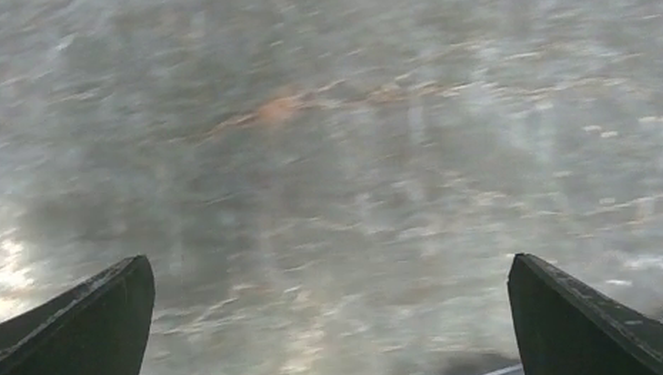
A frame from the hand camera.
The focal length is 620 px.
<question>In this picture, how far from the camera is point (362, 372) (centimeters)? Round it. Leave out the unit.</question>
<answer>26</answer>
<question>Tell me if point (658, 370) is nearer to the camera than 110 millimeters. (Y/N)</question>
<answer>Y</answer>
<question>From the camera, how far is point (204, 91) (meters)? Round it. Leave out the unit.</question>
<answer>0.24</answer>
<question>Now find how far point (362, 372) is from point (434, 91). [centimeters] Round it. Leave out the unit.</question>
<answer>13</answer>
